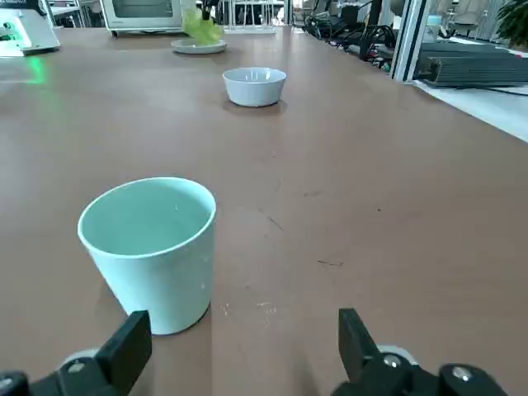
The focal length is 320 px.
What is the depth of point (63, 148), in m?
0.434
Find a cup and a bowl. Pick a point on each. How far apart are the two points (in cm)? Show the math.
Cup: at (145, 233), depth ≈ 22.8 cm
Bowl: at (253, 87), depth ≈ 55.0 cm
Offset in the image plane ≈ 22.8 cm
Depth offset = 55.0 - 22.8 = 32.2 cm
Total distance = sqrt(offset in the image plane^2 + depth offset^2) = sqrt(22.8^2 + 32.2^2) = 39.5 cm
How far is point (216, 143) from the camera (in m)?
0.457
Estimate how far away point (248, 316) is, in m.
0.222
